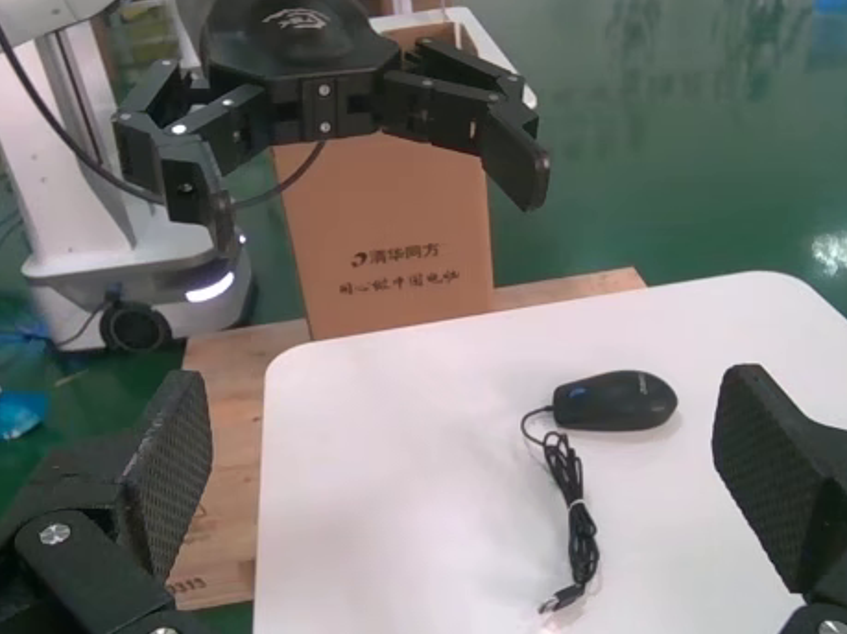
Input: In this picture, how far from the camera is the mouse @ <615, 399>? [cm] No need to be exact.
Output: About 68 centimetres.
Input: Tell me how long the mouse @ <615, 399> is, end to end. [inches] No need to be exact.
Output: About 4 inches.
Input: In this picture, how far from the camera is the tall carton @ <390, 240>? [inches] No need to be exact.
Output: About 61 inches.
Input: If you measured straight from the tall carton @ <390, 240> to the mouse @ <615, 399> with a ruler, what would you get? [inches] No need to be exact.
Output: About 37 inches.
